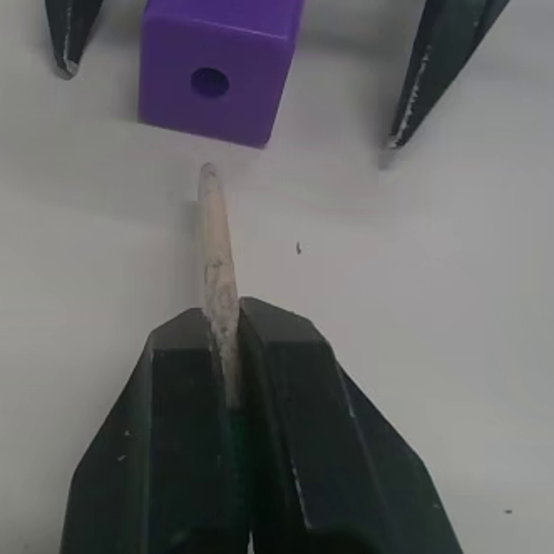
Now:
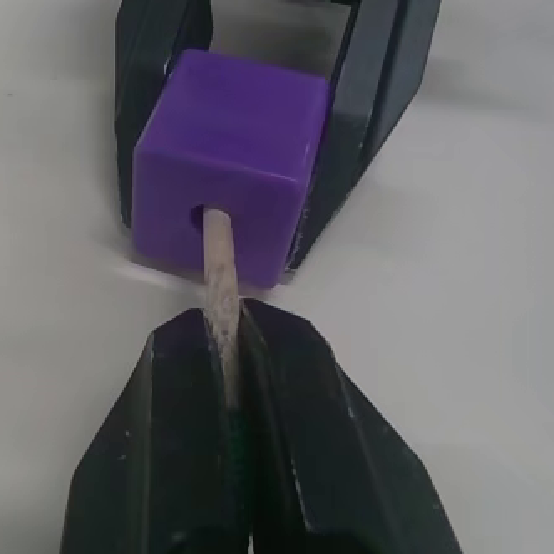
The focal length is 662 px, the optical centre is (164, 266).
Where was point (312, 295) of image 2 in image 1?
[344, 229]
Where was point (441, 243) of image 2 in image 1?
[469, 182]
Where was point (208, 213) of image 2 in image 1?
moved
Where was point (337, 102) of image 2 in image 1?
moved
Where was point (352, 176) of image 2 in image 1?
moved
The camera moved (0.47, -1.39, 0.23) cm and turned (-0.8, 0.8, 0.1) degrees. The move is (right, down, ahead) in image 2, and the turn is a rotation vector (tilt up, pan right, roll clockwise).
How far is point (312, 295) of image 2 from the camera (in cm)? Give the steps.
In image 1: (344, 229)
Lens distortion: small
Corrected for the turn = (344, 229) rotated by (0.8, -0.8, -0.1) degrees = (334, 220)
Disparity in y = 220 - 295 = -75 px
Pixels from centre = 220 - 266 = -46 px
Depth = (focal length · move down - pixels from centre · move ahead) / disparity = (662 · (-1.39) - (-46) · 0.23) / (-75) = (-920.18 - (-10.58)) / (-75) = -909.6 / (-75) = 12.1 cm
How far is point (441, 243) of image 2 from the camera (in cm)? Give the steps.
In image 1: (469, 182)
Lens distortion: small
Corrected for the turn = (469, 182) rotated by (0.8, -0.8, -0.1) degrees = (458, 173)
Disparity in y = 173 - 243 = -70 px
Pixels from centre = 173 - 266 = -93 px
Depth = (focal length · move down - pixels from centre · move ahead) / disparity = (662 · (-1.39) - (-93) · 0.23) / (-70) = (-920.18 - (-21.39)) / (-70) = -898.79 / (-70) = 12.8 cm
